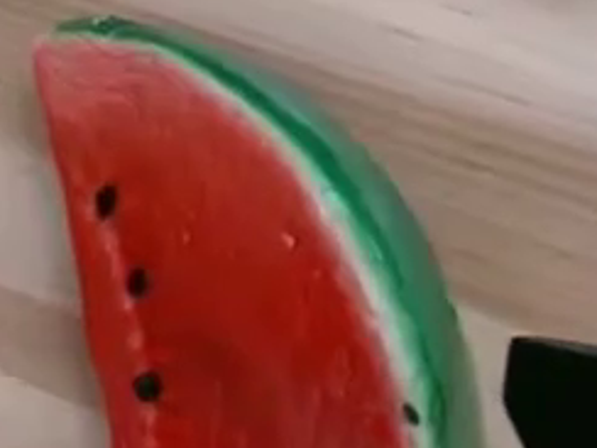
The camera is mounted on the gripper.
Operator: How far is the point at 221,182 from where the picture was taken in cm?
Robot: Approx. 12.5 cm.
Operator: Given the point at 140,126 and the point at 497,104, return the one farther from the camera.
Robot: The point at 497,104.
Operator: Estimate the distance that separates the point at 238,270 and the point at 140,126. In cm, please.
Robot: Approx. 2.8 cm.
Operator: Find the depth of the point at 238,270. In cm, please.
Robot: Approx. 12.5 cm.
